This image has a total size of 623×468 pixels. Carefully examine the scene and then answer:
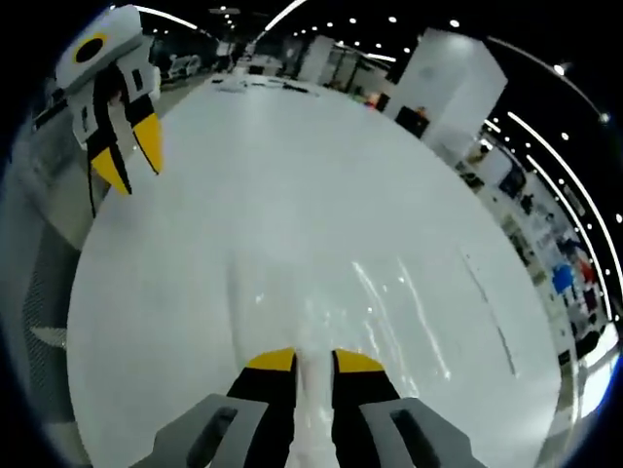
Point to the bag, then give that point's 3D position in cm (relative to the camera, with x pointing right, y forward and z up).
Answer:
[321, 322], at (0.8, 16.4, -6.8)

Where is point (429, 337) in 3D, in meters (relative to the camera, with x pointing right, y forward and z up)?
(0.127, 0.179, -0.104)

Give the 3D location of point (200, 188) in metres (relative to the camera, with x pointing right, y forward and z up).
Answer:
(-0.134, 0.211, 0.063)

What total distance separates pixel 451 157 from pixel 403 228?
1.760 m

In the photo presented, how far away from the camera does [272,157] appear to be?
0.932 feet

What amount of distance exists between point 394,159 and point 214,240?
1.381 feet

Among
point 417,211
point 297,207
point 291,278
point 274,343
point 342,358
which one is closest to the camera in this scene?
point 342,358

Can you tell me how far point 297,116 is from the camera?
421 millimetres

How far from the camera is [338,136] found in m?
0.405

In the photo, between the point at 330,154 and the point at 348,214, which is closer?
the point at 348,214

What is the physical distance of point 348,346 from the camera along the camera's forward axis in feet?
0.513

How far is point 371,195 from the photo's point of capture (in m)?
0.296

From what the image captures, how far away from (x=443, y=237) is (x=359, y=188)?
167 mm

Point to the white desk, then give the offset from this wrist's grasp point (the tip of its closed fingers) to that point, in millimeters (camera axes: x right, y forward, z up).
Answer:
(292, 175), offset (-39, 141, 145)

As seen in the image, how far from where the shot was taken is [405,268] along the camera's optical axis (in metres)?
0.228

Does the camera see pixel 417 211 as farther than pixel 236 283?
Yes

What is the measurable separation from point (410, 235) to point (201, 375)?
0.960 feet

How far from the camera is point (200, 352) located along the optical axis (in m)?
0.120

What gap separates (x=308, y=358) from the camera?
0.467 feet
